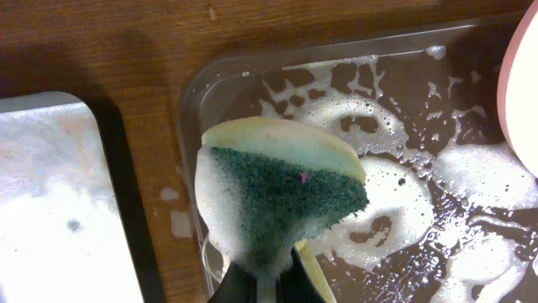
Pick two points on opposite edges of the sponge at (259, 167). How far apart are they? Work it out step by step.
True span ≈ 4.3 cm
Endpoints: (224, 123), (314, 236)
Apparent span = √((314 - 224)² + (236 - 123)²) = 144 px
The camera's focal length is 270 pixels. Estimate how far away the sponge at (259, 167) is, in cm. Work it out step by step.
Depth = focal length · true span / apparent span = 270 · 4.3 / 144 = 8.1 cm
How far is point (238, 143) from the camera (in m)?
0.078
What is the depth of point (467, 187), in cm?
22.0
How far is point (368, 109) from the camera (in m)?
0.209
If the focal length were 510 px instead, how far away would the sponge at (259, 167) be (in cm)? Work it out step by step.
Depth = focal length · true span / apparent span = 510 · 4.3 / 144 = 15.2 cm
